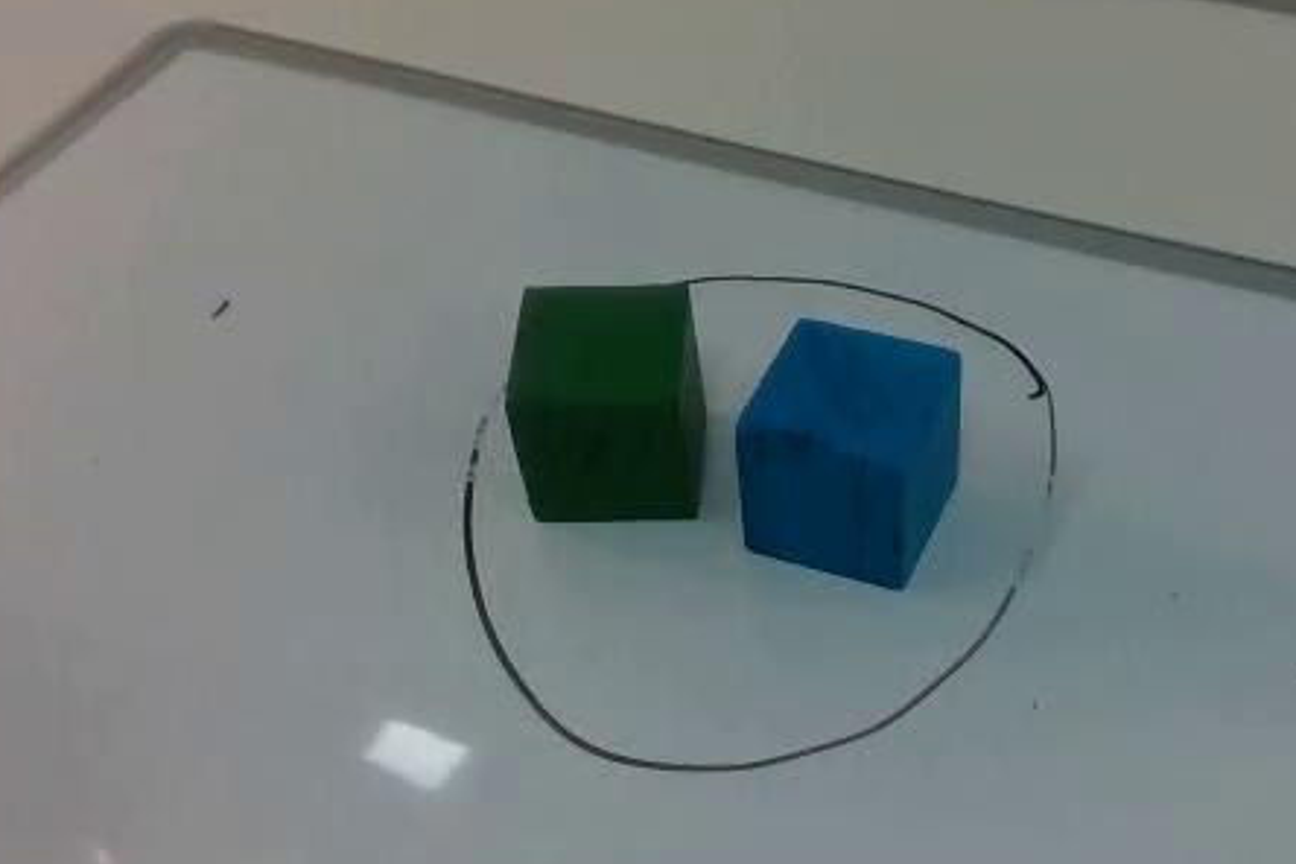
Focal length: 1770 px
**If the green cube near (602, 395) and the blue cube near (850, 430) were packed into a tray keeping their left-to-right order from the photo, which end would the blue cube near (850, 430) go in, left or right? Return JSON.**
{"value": "right"}

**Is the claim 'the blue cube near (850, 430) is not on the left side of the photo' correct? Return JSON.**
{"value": "yes"}

